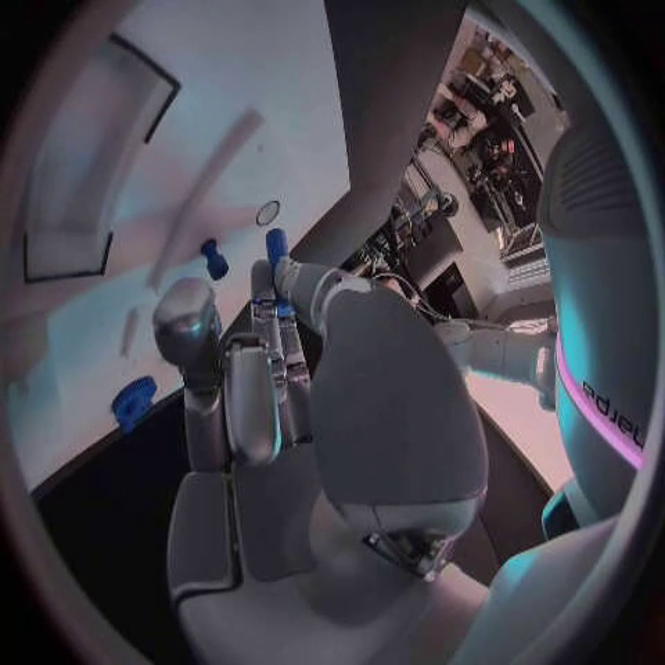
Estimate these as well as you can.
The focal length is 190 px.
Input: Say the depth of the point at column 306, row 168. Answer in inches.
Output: About 4.7 inches
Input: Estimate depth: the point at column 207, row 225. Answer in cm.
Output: About 9.2 centimetres
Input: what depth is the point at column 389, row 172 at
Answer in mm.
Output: About 241 millimetres
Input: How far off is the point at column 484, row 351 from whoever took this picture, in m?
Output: About 0.335 metres
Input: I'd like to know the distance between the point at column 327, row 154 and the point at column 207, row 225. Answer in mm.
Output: About 98 millimetres
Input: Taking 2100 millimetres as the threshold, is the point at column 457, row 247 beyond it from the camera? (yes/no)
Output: No
